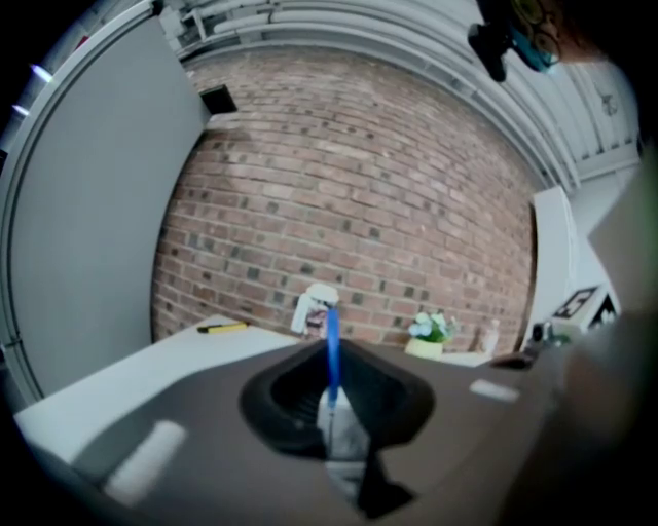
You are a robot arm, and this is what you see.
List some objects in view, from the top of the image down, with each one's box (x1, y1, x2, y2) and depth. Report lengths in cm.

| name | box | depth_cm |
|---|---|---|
| white bottle | [291, 283, 339, 335] | 39.6 |
| potted flower plant | [405, 311, 458, 360] | 41.0 |
| yellow utility knife | [197, 322, 250, 334] | 33.2 |

